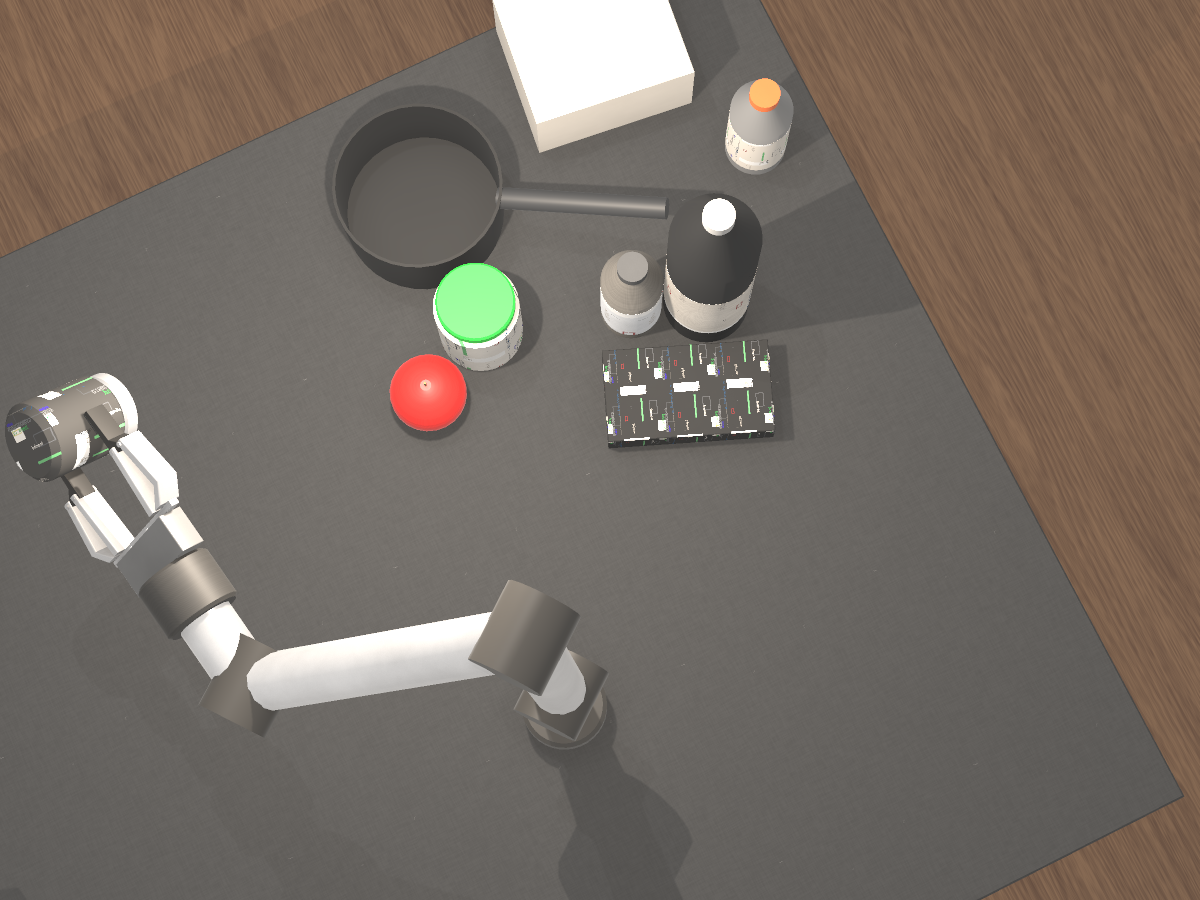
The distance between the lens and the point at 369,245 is 8 ft.
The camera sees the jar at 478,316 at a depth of 8 ft.
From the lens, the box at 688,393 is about 8 ft away.
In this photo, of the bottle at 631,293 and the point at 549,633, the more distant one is the bottle at 631,293.
